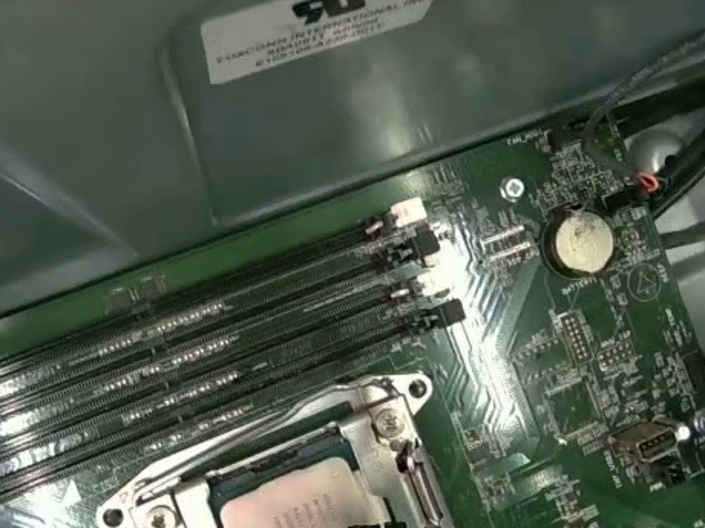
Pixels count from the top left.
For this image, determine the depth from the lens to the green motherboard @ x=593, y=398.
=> As far as I can tell, the green motherboard @ x=593, y=398 is 19.2 cm from the camera.
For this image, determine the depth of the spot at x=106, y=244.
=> As far as I can tell, the spot at x=106, y=244 is 14.2 cm from the camera.
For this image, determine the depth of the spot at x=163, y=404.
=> As far as I can tell, the spot at x=163, y=404 is 16.8 cm from the camera.
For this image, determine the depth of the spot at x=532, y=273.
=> As far as I can tell, the spot at x=532, y=273 is 19.3 cm from the camera.
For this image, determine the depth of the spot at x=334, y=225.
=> As far as I can tell, the spot at x=334, y=225 is 18.1 cm from the camera.
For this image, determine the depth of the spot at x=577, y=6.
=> As far as I can tell, the spot at x=577, y=6 is 10.6 cm from the camera.
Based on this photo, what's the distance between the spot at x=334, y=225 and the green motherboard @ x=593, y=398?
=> The straight-line distance between the spot at x=334, y=225 and the green motherboard @ x=593, y=398 is 9.9 cm.
